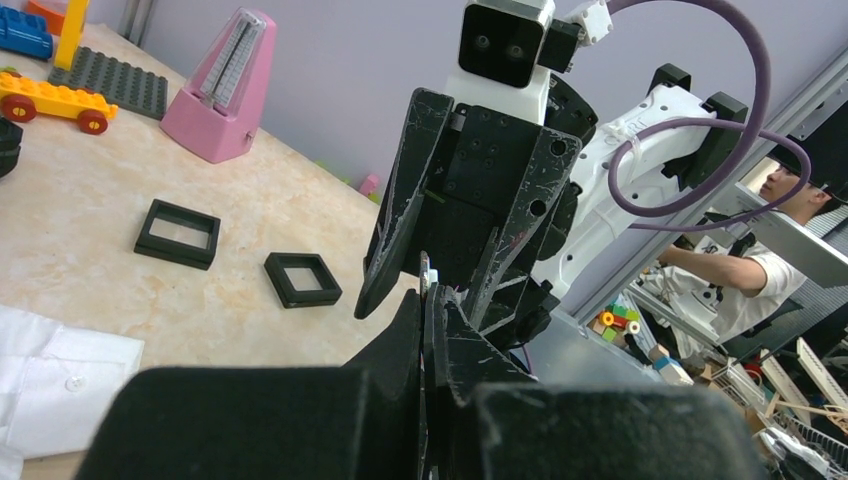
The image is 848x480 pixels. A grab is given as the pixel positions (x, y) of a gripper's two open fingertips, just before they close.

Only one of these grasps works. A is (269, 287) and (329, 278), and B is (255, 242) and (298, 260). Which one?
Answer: A

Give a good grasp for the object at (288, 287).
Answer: [[263, 257], [298, 311]]

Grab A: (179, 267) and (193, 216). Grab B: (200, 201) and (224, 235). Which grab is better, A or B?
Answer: A

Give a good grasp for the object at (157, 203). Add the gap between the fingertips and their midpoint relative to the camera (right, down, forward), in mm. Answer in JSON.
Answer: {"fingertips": [[130, 224], [222, 250]], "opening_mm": 90, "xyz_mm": [-268, -2, 456]}

